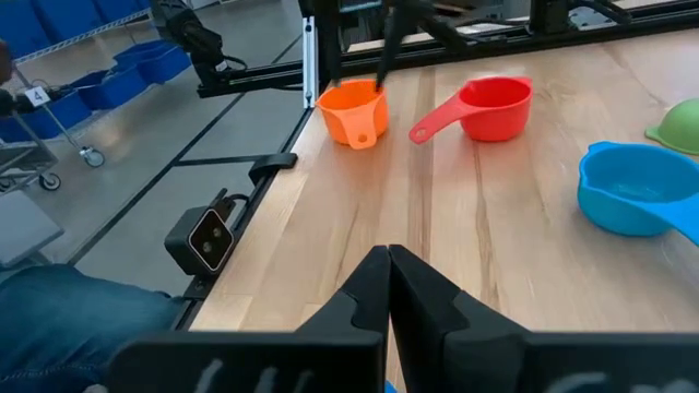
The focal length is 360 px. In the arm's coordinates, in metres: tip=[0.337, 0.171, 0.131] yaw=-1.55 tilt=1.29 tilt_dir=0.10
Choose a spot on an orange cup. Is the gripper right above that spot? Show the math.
Orange cup: pixel (353, 130)
Going straight down, the gripper lands: below the picture
Gap right in the picture ~ -0.034 m
Gap up in the picture ~ 0.294 m
Picture right, in the arm's axes = (cos(yaw), sin(yaw)) = (cos(-1.55), sin(-1.55)) = (0.021, -1.000)
Picture up, in the arm's axes = (-sin(yaw), cos(yaw)) = (1.000, 0.021)
Move = gap right * picture right + gap up * picture up = -0.034 * (0.021, -1.000) + 0.294 * (1.000, 0.021) = (0.293, 0.040) m
New position = tip + move = (0.337, 0.171) + (0.293, 0.040) = (0.630, 0.211) m
Length of the move = sqrt(0.293**2 + 0.040**2) = 0.296 m
Lined up (within 0.02 m)? 0.296 >= 0.02, so no
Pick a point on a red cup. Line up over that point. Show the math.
Red cup: pixel (488, 112)
Going straight down, the gripper lands: below the picture
Gap right in the picture ~ 0.105 m
Gap up in the picture ~ 0.253 m
Picture right, in the arm's axes = (cos(yaw), sin(yaw)) = (cos(-1.55), sin(-1.55)) = (0.021, -1.000)
Picture up, in the arm's axes = (-sin(yaw), cos(yaw)) = (1.000, 0.021)
Move = gap right * picture right + gap up * picture up = 0.105 * (0.021, -1.000) + 0.253 * (1.000, 0.021) = (0.255, -0.100) m
New position = tip + move = (0.337, 0.171) + (0.255, -0.100) = (0.592, 0.071) m
Length of the move = sqrt(0.255**2 + (-0.100)**2) = 0.274 m
Lined up to begin with (within 0.02 m)? 0.274 >= 0.02, so no
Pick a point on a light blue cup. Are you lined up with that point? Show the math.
Light blue cup: pixel (639, 178)
Going straight down, the gripper lands: below the picture
Gap right in the picture ~ 0.186 m
Gap up in the picture ~ 0.148 m
Picture right, in the arm's axes = (cos(yaw), sin(yaw)) = (cos(-1.55), sin(-1.55)) = (0.021, -1.000)
Picture up, in the arm's axes = (-sin(yaw), cos(yaw)) = (1.000, 0.021)
Move = gap right * picture right + gap up * picture up = 0.186 * (0.021, -1.000) + 0.148 * (1.000, 0.021) = (0.152, -0.183) m
New position = tip + move = (0.337, 0.171) + (0.152, -0.183) = (0.489, -0.012) m
Length of the move = sqrt(0.152**2 + (-0.183)**2) = 0.238 m
Lined up (within 0.02 m)? 0.238 >= 0.02, so no
